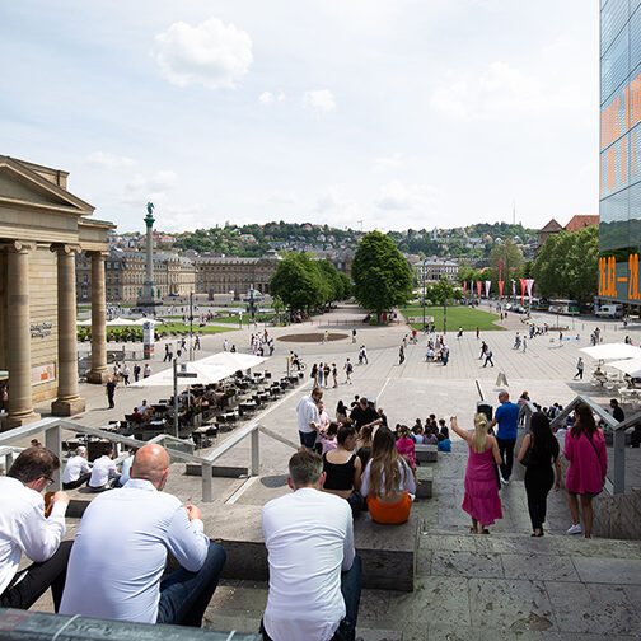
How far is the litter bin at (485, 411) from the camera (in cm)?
1060.2
